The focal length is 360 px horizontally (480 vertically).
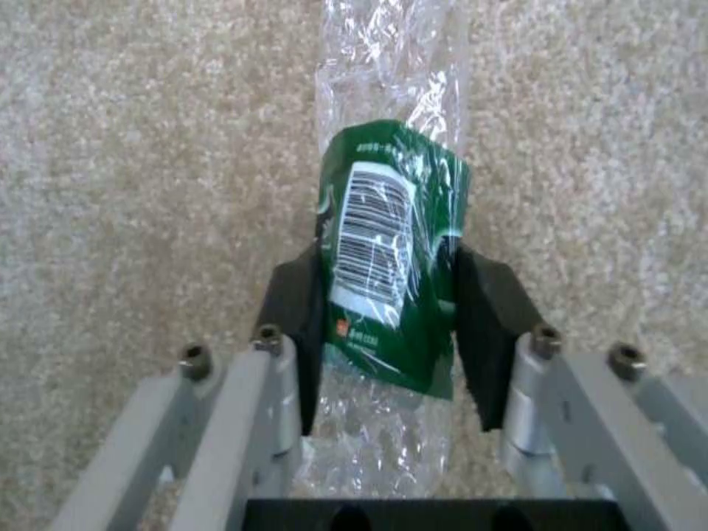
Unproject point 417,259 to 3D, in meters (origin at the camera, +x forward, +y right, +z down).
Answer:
(0.109, 0.019, -0.002)

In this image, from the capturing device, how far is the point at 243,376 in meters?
0.074

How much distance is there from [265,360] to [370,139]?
6.0 centimetres

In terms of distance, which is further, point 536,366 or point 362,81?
point 362,81

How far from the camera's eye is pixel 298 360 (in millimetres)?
89

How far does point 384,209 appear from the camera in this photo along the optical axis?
108 millimetres

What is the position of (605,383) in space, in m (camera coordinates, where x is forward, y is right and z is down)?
(0.069, 0.048, 0.017)

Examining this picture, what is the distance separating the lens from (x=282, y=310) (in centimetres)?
9.5

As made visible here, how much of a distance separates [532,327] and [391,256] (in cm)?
4.1

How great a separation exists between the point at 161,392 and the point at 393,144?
0.079 m

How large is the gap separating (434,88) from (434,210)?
0.114 feet

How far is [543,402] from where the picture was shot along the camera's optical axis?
8.0 cm

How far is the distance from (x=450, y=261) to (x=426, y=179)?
2.1cm

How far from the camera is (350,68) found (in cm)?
12.8

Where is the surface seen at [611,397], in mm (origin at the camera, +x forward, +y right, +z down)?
(66, 47, 18)

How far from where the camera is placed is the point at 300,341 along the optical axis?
8.8 centimetres

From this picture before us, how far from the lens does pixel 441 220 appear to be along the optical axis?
0.112 metres

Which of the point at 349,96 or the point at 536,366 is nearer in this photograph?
the point at 536,366

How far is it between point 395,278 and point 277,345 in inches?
1.57

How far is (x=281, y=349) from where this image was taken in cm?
8.4
